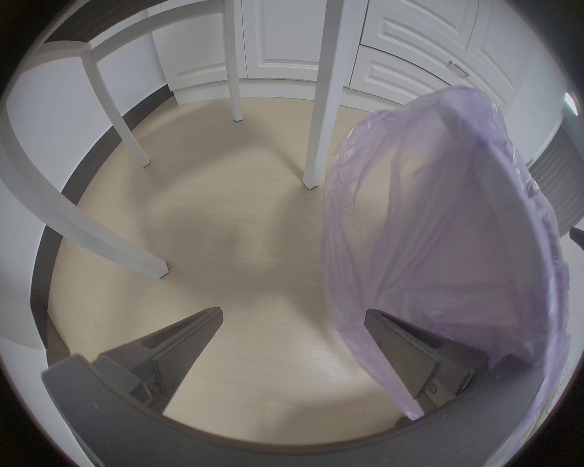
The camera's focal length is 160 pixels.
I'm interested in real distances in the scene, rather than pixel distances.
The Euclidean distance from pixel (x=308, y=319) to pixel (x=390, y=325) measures 0.174 m.
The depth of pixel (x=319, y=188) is 0.320 m.
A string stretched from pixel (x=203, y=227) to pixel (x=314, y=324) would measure 0.252 m.
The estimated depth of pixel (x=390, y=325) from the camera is 0.063 m.
